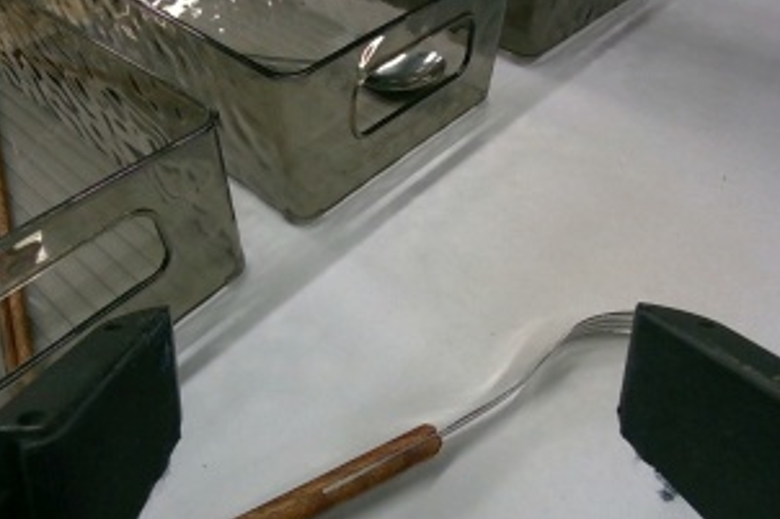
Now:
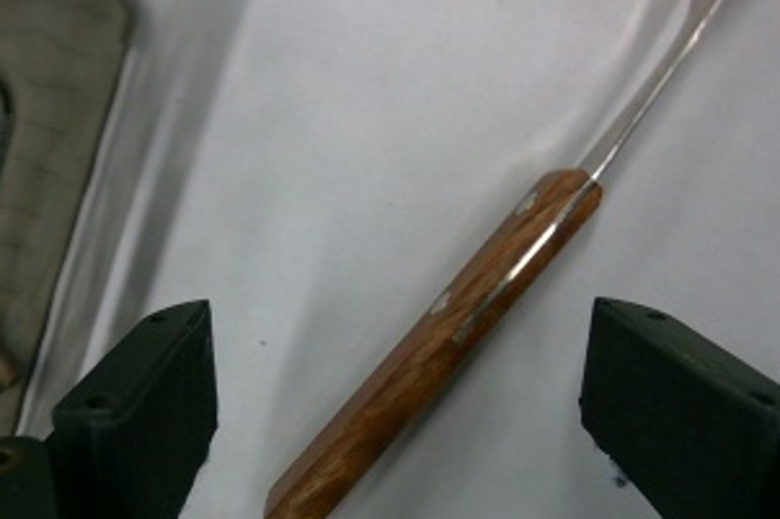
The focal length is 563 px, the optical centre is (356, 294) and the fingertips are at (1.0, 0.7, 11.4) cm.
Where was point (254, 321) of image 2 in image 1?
[207, 450]
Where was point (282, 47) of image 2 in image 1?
[305, 318]
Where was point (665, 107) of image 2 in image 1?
[498, 426]
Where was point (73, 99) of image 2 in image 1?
[181, 294]
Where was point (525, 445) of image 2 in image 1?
out of view
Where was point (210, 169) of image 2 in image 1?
[233, 356]
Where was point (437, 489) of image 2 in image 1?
out of view
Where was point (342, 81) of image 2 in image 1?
[328, 345]
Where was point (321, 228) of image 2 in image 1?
[278, 413]
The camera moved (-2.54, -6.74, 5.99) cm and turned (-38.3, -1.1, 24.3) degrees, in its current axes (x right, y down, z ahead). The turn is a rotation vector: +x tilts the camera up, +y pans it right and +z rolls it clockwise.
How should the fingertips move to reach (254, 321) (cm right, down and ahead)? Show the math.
Same point in image 1: (207, 450)
Lens distortion: small
Without the rotation = (207, 450) rotated by (38.3, 1.1, -24.3) degrees = (213, 118)
Parallax in y = 118 − 321 = -203 px
Pixels from centre = 118 − 294 = -176 px
Depth = (focal length × move down − pixels from centre × move ahead) ÷ parallax = (563 × (-6.74) − (-176) × 5.99) ÷ (-203) = (-3794.62 − (-1054.24)) ÷ (-203) = -2740.38 ÷ (-203) = 13.5 cm
Right of the camera = (x − centre x) × depth ÷ focal length = (254 − 356) × 13.5 ÷ 563 = -2.4 cm
Down from the camera = (y − centre y) × depth ÷ focal length = (321 − 294) × 13.5 ÷ 563 = 0.6 cm
Offset = (right, down, depth) − fingertips = (-2.4, 0.6, 13.5) − (1.0, 0.7, 11.4) = (-3.4, -0.1, 2.1) cm
Between the fingers? no
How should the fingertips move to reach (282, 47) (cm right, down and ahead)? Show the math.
Same point in image 1: (305, 318)
Lens distortion: small
Without the rotation = (305, 318) rotated by (38.3, 1.1, -24.3) degrees = (231, -74)
Parallax in y = -74 − 47 = -121 px
Pixels from centre = -74 − 294 = -368 px
Depth = (focal length × move down − pixels from centre × move ahead) ÷ parallax = (563 × (-6.74) − (-368) × 5.99) ÷ (-121) = (-3794.62 − (-2204.32)) ÷ (-121) = -1590.3 ÷ (-121) = 13.1 cm
Right of the camera = (x − centre x) × depth ÷ focal length = (282 − 356) × 13.1 ÷ 563 = -1.7 cm
Down from the camera = (y − centre y) × depth ÷ focal length = (47 − 294) × 13.1 ÷ 563 = -5.7 cm
Offset = (right, down, depth) − fingertips = (-1.7, -5.7, 13.1) − (1.0, 0.7, 11.4) = (-2.7, -6.4, 1.7) cm
Between the fingers? no
